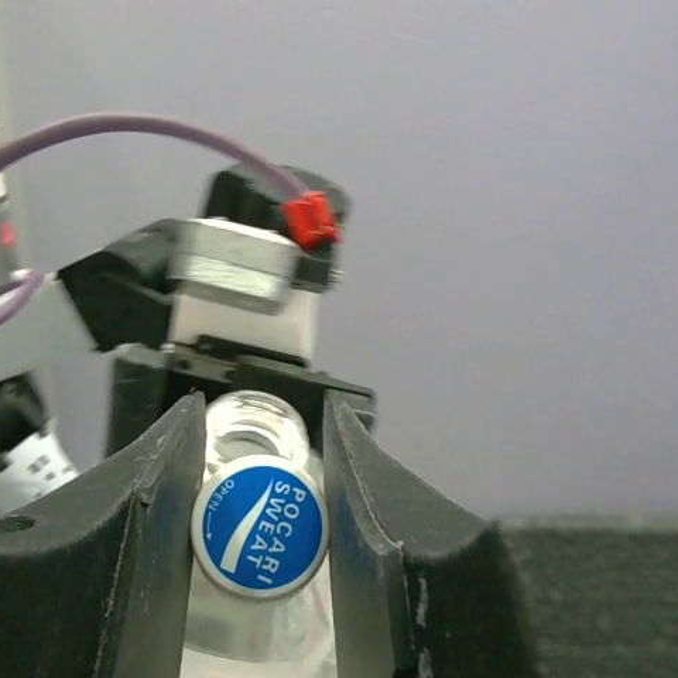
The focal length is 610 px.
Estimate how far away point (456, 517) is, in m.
0.08
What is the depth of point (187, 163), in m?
0.66
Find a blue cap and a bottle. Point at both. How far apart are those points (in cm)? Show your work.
Blue cap: at (257, 526), depth ≈ 12.3 cm
Bottle: at (257, 620), depth ≈ 15.3 cm
Offset in the image plane ≈ 3.4 cm
Depth offset = 15.3 − 12.3 = 3.0 cm
Total distance = √(offset in the image plane² + depth offset²) = √(3.4² + 3.0²) = 4.5 cm
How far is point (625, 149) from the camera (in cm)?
61.0
